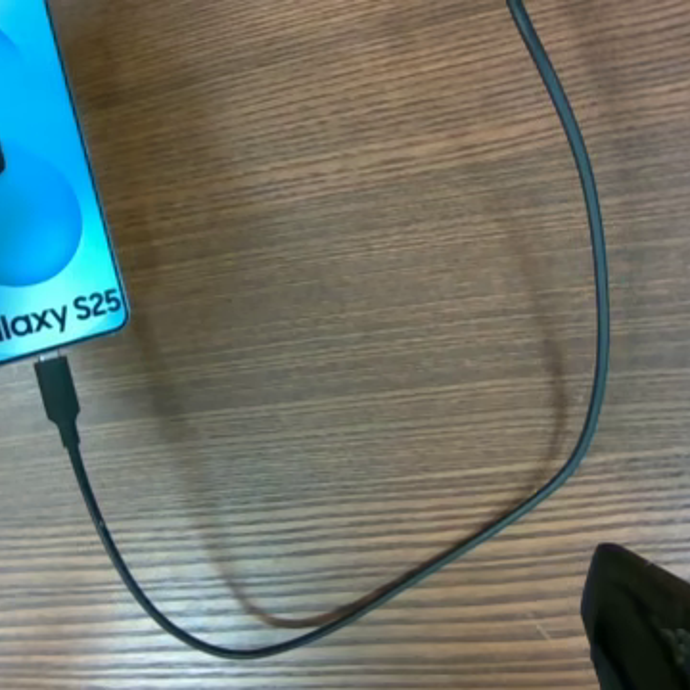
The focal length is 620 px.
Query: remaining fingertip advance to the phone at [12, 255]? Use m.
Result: 0.133 metres
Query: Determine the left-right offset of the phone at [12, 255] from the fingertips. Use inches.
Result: 3.7 inches to the left
